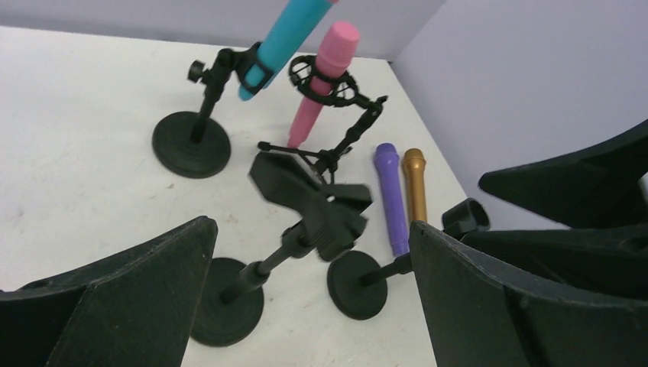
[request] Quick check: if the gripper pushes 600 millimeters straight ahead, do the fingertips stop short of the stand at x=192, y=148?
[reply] no
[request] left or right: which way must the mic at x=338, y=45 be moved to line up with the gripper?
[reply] left
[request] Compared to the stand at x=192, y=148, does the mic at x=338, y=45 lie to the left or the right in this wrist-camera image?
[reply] right
